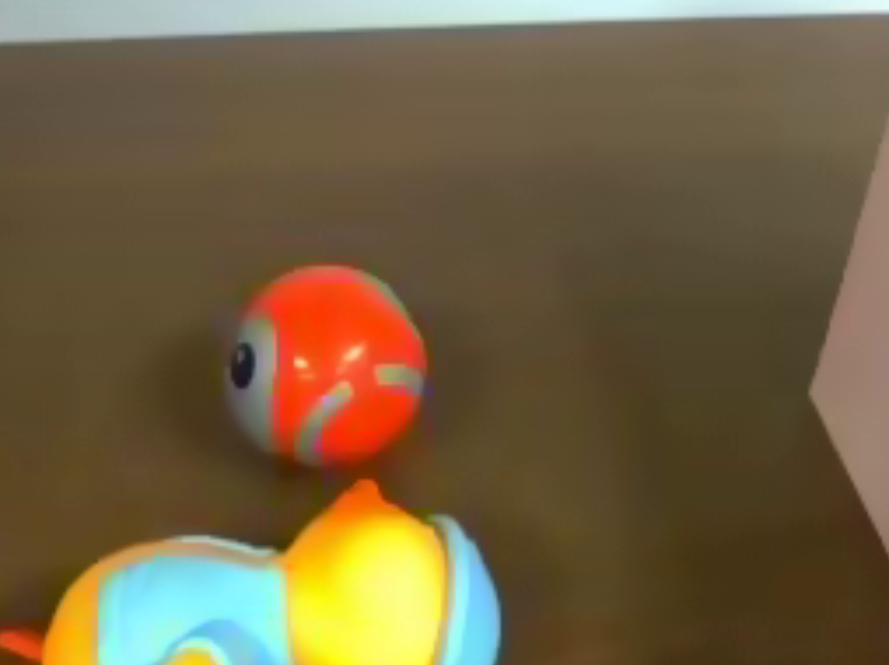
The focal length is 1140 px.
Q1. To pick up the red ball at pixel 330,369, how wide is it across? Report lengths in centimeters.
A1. I'd estimate 5.5 centimeters.

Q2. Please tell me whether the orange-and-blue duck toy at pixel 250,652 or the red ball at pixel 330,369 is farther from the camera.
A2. Farther: the red ball

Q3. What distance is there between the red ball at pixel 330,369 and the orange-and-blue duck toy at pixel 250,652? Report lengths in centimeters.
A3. Roughly 9.2 centimeters.

